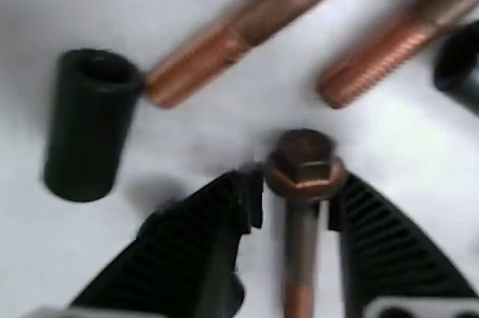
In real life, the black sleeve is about 3.5 centimetres long.
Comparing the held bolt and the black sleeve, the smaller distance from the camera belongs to the black sleeve.
